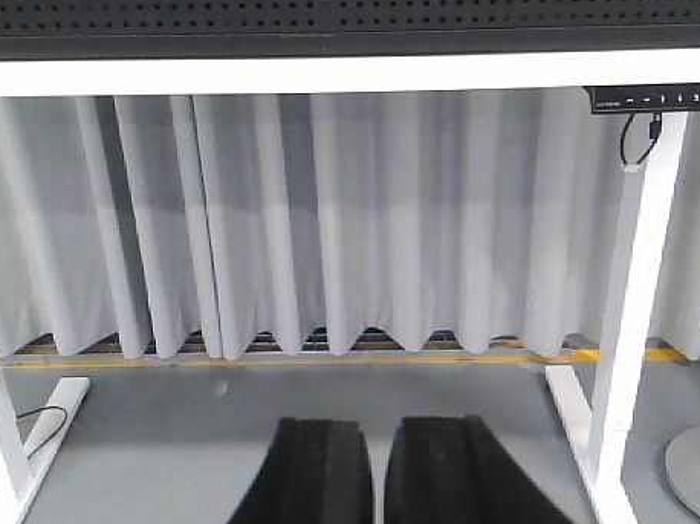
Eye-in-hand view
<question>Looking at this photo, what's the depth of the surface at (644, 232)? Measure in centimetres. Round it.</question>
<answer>111</answer>
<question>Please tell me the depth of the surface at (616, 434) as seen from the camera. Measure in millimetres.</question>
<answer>1294</answer>
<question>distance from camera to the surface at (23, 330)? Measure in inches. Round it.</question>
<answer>70</answer>
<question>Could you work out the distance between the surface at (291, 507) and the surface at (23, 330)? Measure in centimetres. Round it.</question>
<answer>185</answer>
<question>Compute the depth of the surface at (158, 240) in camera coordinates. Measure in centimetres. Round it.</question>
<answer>162</answer>
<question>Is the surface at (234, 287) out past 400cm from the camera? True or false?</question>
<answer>false</answer>
